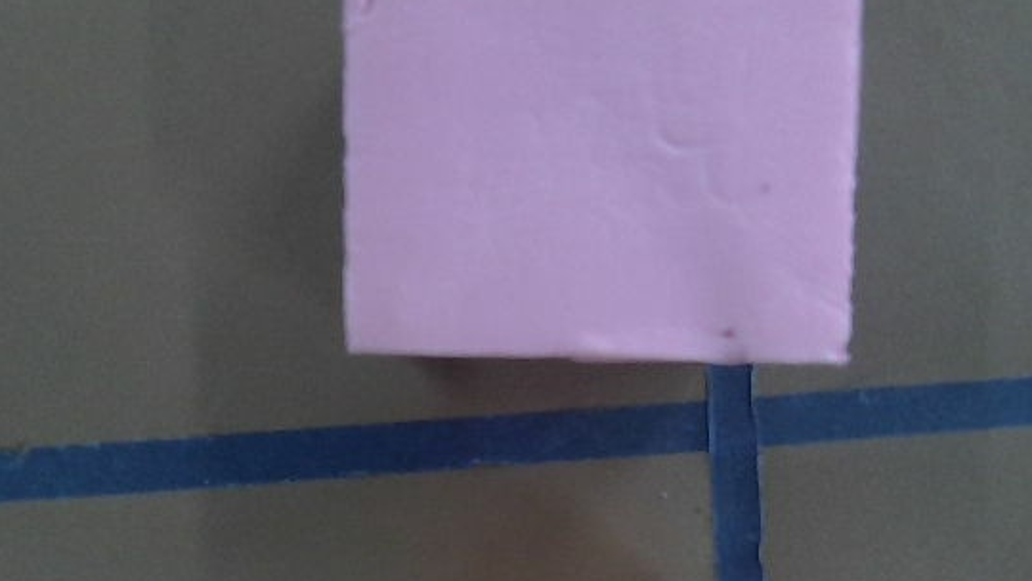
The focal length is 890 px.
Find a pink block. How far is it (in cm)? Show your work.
Location: (602, 142)
Edges: (348, 147), (855, 147)
Apparent size = 855 - 348 = 507 px
True size: about 6.1 cm
Distance from the camera = focal length * true size / apparent size = 890 * 6.1 / 507 = 10.7 cm
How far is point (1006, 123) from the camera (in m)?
0.170
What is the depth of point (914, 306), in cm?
17.1
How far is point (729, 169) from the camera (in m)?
0.108
